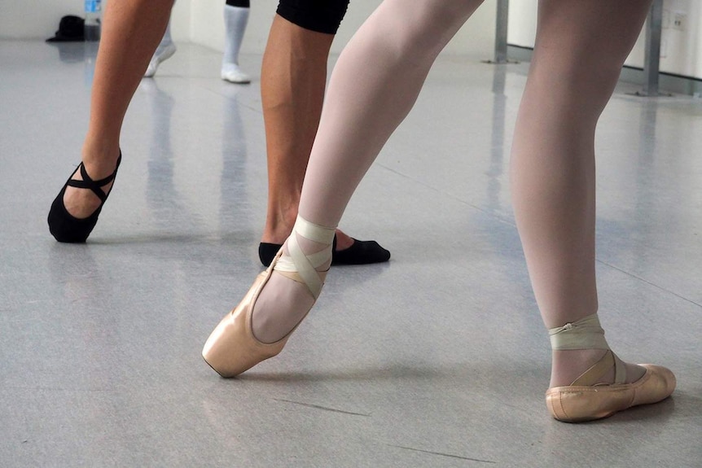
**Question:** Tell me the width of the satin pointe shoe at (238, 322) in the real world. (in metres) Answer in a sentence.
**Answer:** The span of the satin pointe shoe at (238, 322) from edge to edge is 0.08m.

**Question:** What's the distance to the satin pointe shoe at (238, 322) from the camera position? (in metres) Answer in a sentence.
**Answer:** The satin pointe shoe at (238, 322) is at a depth of 1.88m.

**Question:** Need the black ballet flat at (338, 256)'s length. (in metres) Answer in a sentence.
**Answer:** In real life, the black ballet flat at (338, 256) is about 0.22m long.

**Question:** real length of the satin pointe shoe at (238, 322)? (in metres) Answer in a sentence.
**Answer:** Judging from the image, the satin pointe shoe at (238, 322) is about 0.23m long.

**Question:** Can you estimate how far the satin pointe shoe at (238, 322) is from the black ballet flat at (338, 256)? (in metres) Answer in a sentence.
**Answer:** From the black ballet flat at (338, 256) to the satin pointe shoe at (238, 322) it is 0.56m.

